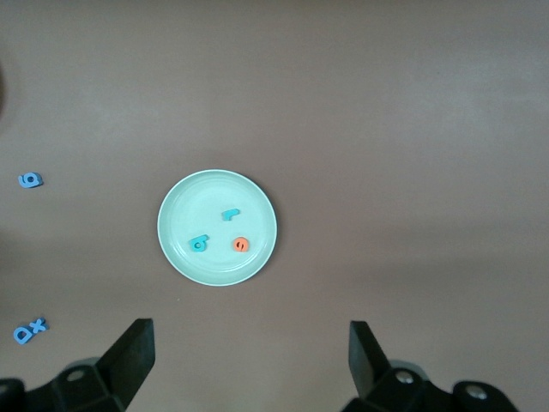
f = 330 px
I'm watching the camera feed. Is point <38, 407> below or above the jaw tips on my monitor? below
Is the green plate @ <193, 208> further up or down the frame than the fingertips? up
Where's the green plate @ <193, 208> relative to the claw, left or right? left
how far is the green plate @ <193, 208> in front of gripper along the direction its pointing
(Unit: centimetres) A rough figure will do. 41
